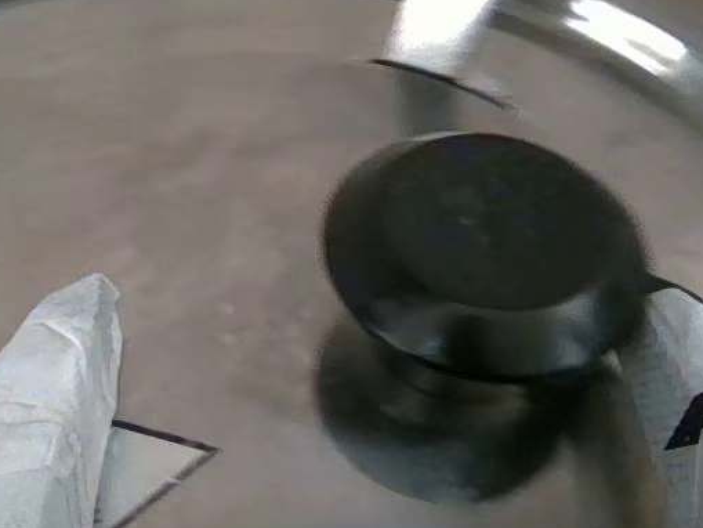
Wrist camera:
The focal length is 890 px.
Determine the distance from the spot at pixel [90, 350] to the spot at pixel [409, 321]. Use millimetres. 35 millimetres
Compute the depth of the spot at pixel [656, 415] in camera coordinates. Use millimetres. 98 millimetres
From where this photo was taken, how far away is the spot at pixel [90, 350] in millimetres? 95 millimetres
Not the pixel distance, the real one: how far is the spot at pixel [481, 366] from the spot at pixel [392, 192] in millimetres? 23 millimetres
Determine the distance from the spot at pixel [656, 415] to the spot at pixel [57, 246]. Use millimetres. 86 millimetres
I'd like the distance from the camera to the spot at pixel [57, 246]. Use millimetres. 131 millimetres
